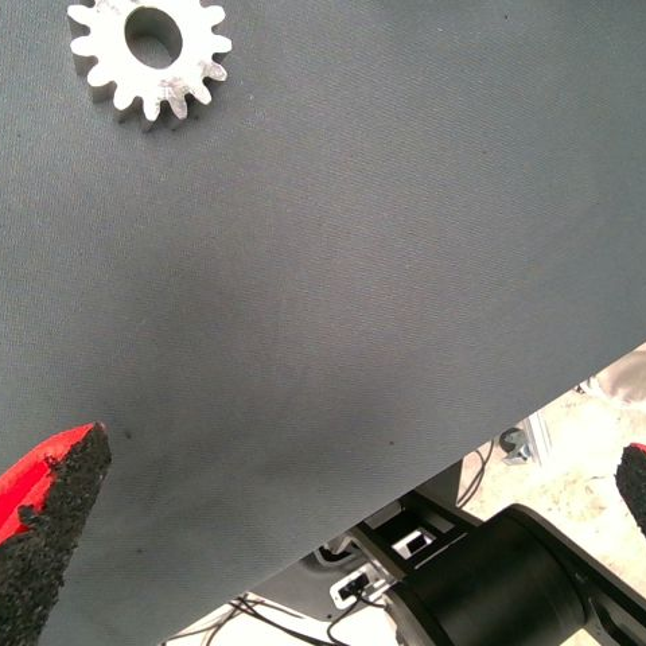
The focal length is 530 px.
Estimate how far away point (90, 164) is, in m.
0.161
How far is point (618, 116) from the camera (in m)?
0.235
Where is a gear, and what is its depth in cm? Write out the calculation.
Pixel: (102, 54)
Endpoints: (76, 62), (217, 62)
Apparent size = 217 - 76 = 141 px
Physical size ≈ 3.8 cm
Depth = focal length · physical size / apparent size = 530 · 3.8 / 141 = 14.3 cm
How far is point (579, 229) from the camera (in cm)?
24.0
